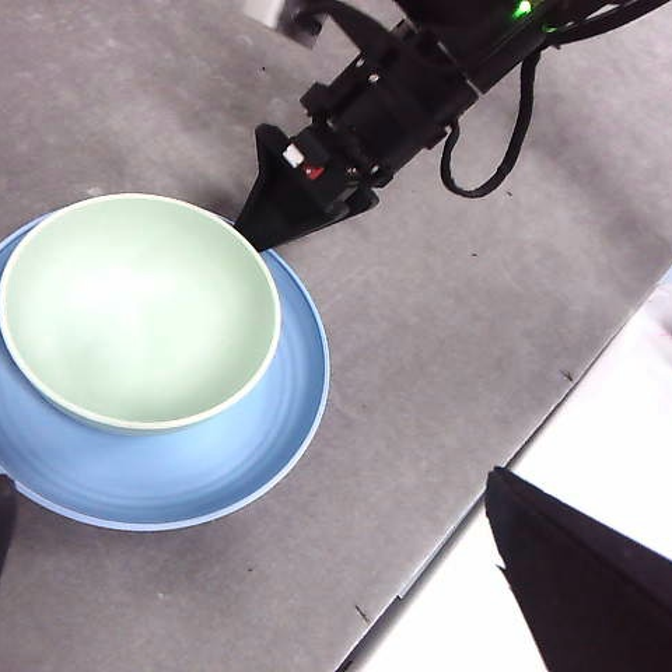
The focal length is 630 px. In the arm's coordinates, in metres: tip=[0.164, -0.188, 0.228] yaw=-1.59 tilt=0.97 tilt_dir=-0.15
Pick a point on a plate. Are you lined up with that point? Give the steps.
Plate: at (146, 483)
Where the gripper would land, going straight down: (170, 655)
Offset right in the image ≈ -0.018 m
Offset up in the image ≈ 0.076 m
Image right, in the arm's axes = (cos(yaw), sin(yaw)) = (cos(-1.59), sin(-1.59)) = (-0.019, -1.000)
Image up, in the arm's axes = (-sin(yaw), cos(yaw)) = (1.000, -0.019)
Move = offset right × image right + offset up × image up = -0.018 × (-0.019, -1.000) + 0.076 × (1.000, -0.019) = (0.076, 0.017) m
New position = tip + move = (0.164, -0.188) + (0.076, 0.017) = (0.240, -0.171) m
Length of the move = √(0.076² + 0.017²) = 0.078 m
Lined up (within 0.02 m)? 0.078 ≥ 0.02, so no
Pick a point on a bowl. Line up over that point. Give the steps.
Bowl: at (140, 308)
Where the gripper would land, going straight down: (170, 655)
Offset right in the image ≈ -0.032 m
Offset up in the image ≈ 0.180 m
Image right, in the arm's axes = (cos(yaw), sin(yaw)) = (cos(-1.59), sin(-1.59)) = (-0.019, -1.000)
Image up, in the arm's axes = (-sin(yaw), cos(yaw)) = (1.000, -0.019)
Move = offset right × image right + offset up × image up = -0.032 × (-0.019, -1.000) + 0.180 × (1.000, -0.019) = (0.181, 0.029) m
New position = tip + move = (0.164, -0.188) + (0.181, 0.029) = (0.345, -0.159) m
Length of the move = √(0.181² + 0.029²) = 0.183 m
Lined up to begin with (within 0.02 m)? 0.183 ≥ 0.02, so no
